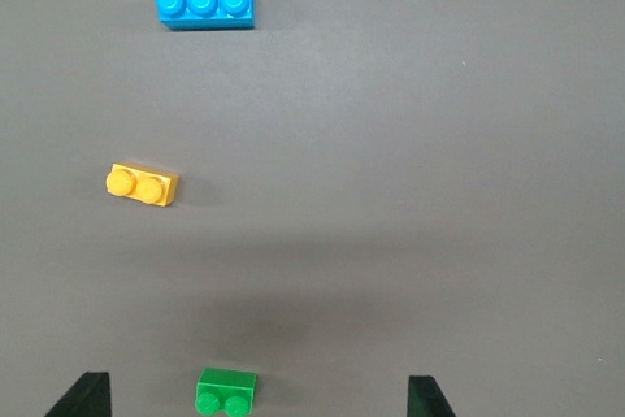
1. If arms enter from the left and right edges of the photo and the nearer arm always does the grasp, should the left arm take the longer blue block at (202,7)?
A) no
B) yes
B
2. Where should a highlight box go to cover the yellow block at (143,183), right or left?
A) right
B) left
B
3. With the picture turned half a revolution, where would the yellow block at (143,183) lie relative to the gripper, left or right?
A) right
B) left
A
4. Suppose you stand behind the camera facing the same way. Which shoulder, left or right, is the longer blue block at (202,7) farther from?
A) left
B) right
B
